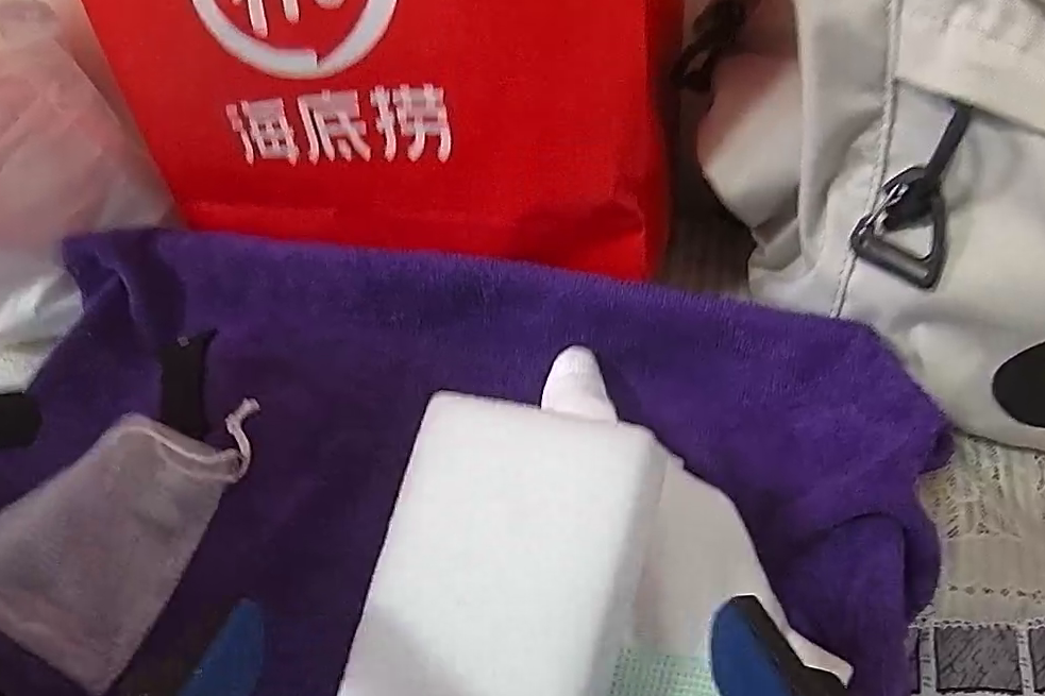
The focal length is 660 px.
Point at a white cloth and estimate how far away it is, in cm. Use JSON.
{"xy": [697, 543], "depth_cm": 15.6}
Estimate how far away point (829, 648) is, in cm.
14.8
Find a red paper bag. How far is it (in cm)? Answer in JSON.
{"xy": [387, 22], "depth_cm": 17.9}
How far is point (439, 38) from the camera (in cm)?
18.0
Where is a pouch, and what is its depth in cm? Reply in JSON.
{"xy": [100, 543], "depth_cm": 20.5}
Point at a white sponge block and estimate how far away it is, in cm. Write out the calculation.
Pixel: (506, 596)
Endpoints: (378, 561), (630, 639)
Size in the image = sqrt((630 - 378)^2 + (639 - 561)^2) = 264 px
Physical size: about 5.3 cm
Depth = focal length * physical size / size in the image = 660 * 5.3 / 264 = 13.2 cm
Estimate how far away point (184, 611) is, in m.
0.200
